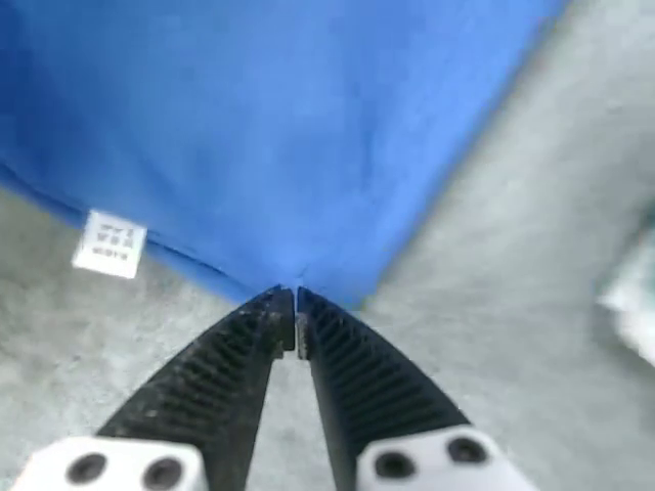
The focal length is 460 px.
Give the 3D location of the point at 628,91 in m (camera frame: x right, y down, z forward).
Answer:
(0.095, -0.046, 0.144)

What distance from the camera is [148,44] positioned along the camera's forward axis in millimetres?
134

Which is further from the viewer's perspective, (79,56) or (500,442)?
(500,442)

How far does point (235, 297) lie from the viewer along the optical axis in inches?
5.91

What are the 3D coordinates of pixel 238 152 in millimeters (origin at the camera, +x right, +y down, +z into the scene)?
(-25, -27, 141)

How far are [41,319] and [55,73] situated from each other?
0.077 meters

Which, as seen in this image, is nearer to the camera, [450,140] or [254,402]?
[254,402]

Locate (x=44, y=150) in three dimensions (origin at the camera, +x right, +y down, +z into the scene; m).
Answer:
(-0.083, -0.027, 0.139)

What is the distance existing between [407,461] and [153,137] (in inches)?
4.49

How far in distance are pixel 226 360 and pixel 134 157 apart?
0.075m

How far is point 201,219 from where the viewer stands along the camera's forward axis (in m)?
0.144

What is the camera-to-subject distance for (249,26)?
134 millimetres

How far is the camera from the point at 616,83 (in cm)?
14.3

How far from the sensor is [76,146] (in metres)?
0.140

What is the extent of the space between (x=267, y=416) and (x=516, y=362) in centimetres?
9.0

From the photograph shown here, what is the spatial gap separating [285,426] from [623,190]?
14.0 centimetres

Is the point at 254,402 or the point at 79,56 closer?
the point at 254,402

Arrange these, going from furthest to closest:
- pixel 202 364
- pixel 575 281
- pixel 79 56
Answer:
pixel 575 281, pixel 79 56, pixel 202 364

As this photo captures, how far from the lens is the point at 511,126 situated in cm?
14.4

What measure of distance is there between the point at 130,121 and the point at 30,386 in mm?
95

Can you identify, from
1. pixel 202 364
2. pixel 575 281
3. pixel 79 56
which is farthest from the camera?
pixel 575 281

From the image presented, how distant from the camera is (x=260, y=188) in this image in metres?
0.143

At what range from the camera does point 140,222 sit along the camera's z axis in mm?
146
